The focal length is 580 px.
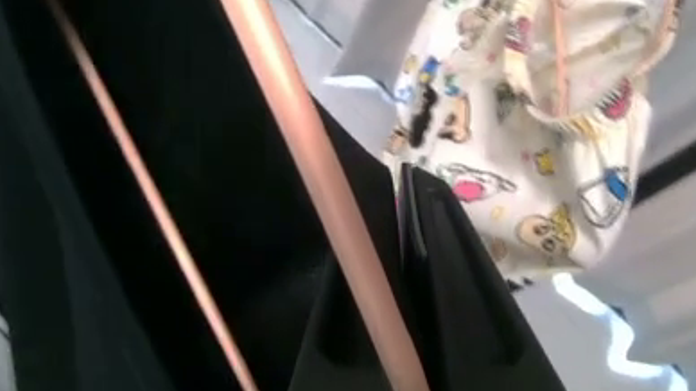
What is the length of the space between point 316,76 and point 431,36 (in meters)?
0.96

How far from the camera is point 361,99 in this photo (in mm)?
1538

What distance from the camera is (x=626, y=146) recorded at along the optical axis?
1.105ft

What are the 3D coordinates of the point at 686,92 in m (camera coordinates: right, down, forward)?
(0.591, -0.180, 1.010)

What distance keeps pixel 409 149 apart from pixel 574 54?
0.613ft

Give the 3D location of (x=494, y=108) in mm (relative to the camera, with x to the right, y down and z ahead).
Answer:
(115, -68, 457)

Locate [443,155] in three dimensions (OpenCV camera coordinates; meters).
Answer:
(0.080, -0.033, 0.485)

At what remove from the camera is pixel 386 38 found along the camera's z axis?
143.4cm

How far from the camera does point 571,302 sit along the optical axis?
146.7 cm

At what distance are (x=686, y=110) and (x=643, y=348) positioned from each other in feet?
2.19

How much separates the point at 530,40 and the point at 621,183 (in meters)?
0.15

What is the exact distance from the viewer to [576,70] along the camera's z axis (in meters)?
0.41

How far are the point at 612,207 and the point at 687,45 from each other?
0.81 meters

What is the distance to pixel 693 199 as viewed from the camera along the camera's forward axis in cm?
112.5

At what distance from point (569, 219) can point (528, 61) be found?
0.12 meters

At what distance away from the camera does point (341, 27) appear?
1.53 m

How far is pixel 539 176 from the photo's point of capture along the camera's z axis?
0.41 m

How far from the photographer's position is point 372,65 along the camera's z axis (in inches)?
59.48
